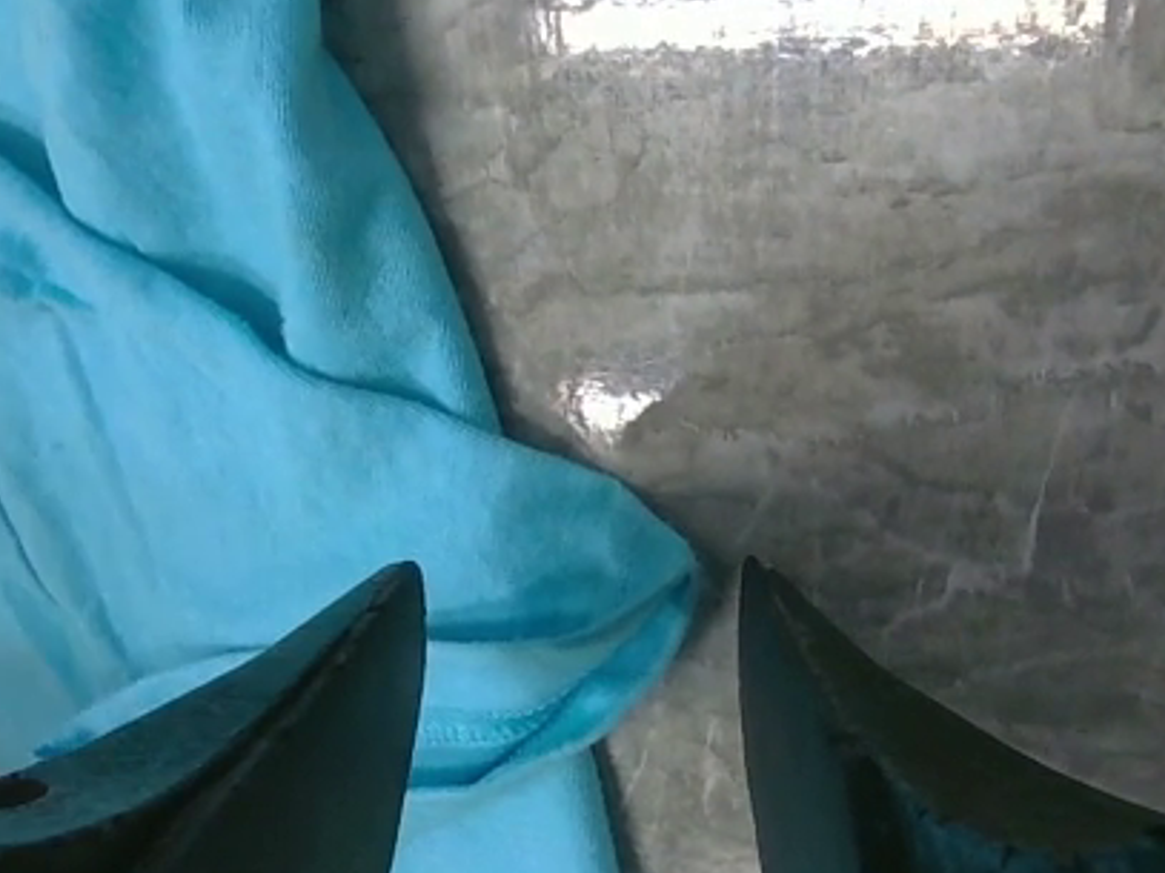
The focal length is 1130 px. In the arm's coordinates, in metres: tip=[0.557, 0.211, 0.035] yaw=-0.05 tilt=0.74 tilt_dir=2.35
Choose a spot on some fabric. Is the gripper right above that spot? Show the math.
Fabric: at (95, 250)
Going straight down, the gripper lands at: (612, 567)
Offset right in the picture ≈ -0.093 m
Offset up in the picture ≈ 0.034 m
Picture right, in the arm's axes = (cos(yaw), sin(yaw)) = (cos(-0.05), sin(-0.05)) = (0.999, -0.050)
Picture up, in the arm's axes = (-sin(yaw), cos(yaw)) = (0.050, 0.999)
Move = offset right × picture right + offset up × picture up = -0.093 × (0.999, -0.050) + 0.034 × (0.050, 0.999) = (-0.091, 0.039) m
Goal = tip + move = (0.557, 0.211) + (-0.091, 0.039) = (0.466, 0.250) m
Length of the move = √((-0.091)² + 0.039²) = 0.099 m
Lined up (within 0.02 m)? 0.099 ≥ 0.02, so no
